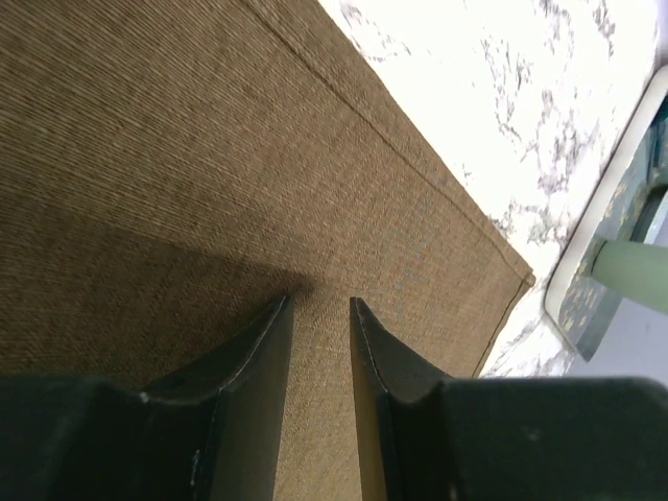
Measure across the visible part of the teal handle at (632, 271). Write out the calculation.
True size ≈ 6.7 cm
Edge pixels: (629, 298), (637, 242)
Size in the image = √((637 − 629)² + (298 − 242)²) = 57 px
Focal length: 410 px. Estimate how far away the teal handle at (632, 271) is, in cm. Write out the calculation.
Depth = focal length × true size / size in the image = 410 × 6.7 / 57 = 48.2 cm
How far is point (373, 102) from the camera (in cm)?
14.8
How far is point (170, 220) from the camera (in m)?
0.111
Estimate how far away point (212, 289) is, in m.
0.127
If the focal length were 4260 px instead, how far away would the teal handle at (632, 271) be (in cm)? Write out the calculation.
Depth = focal length × true size / size in the image = 4260 × 6.7 / 57 = 500.7 cm
